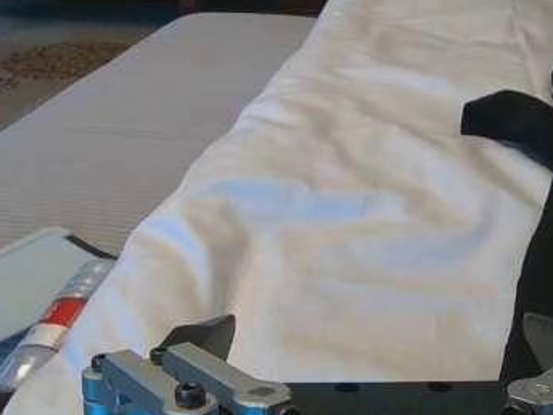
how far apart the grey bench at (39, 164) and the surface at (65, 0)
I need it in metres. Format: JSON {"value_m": 3.219}
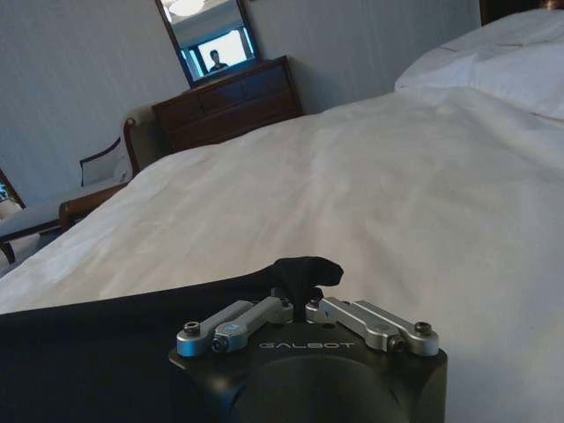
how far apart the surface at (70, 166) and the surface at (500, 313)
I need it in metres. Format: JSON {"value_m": 4.113}
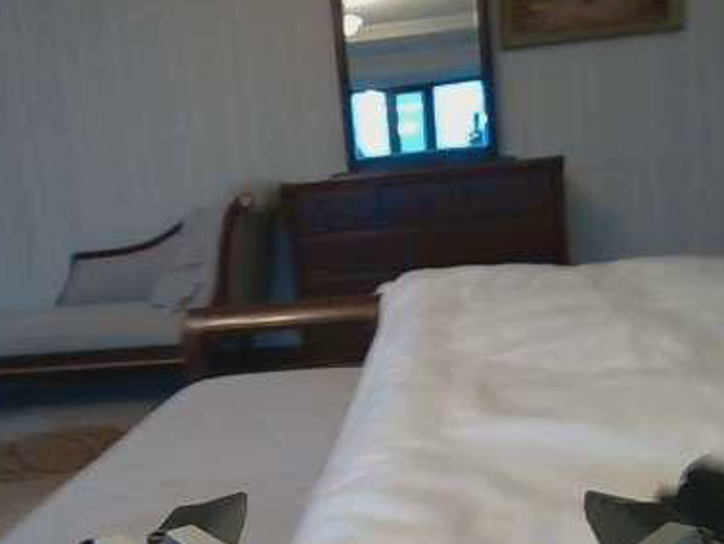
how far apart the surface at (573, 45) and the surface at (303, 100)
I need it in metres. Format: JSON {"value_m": 1.245}
